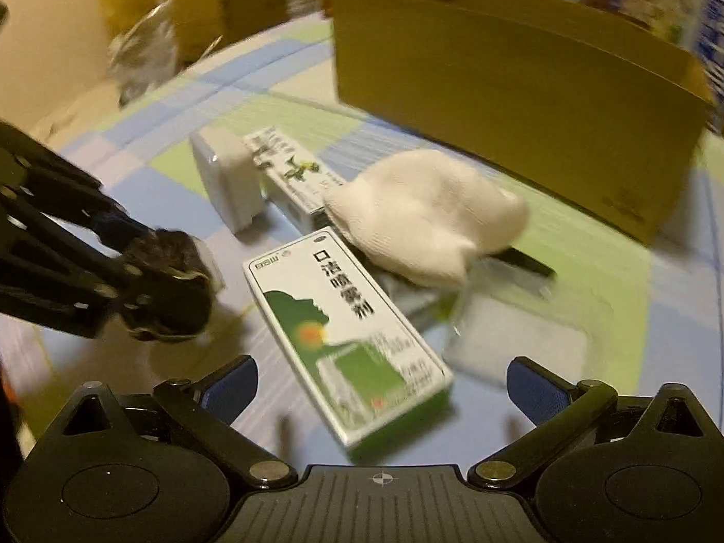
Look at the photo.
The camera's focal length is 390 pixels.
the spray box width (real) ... 56 millimeters
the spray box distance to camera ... 173 millimeters
